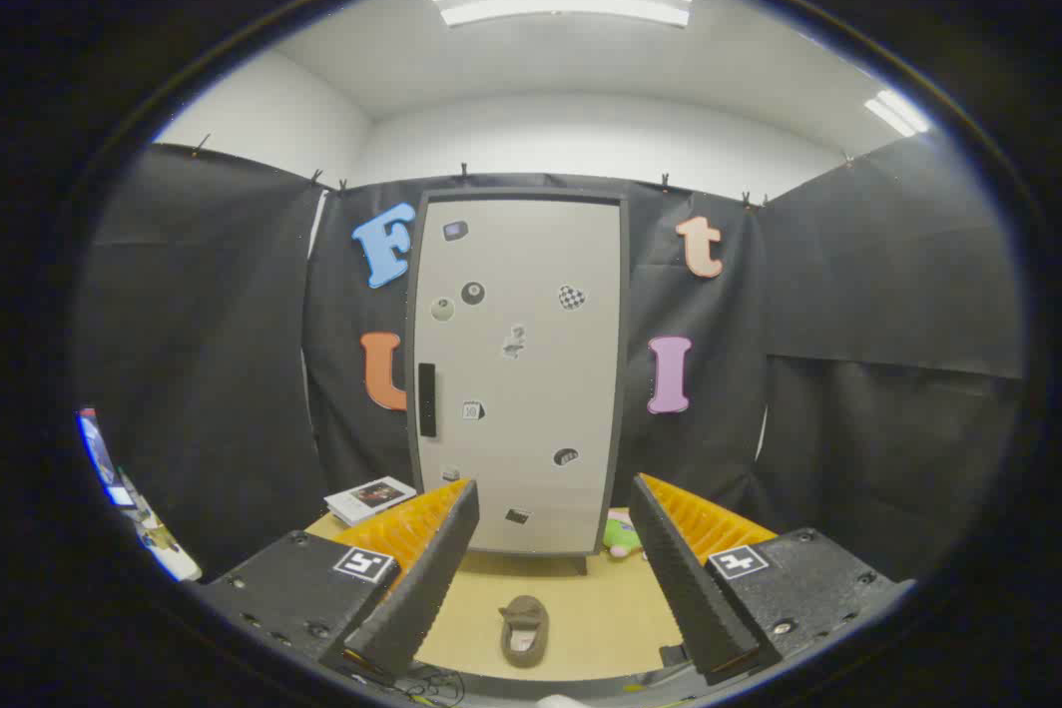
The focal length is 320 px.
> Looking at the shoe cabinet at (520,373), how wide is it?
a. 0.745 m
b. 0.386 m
b
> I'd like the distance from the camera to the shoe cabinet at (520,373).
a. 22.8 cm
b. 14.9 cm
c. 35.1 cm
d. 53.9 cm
d
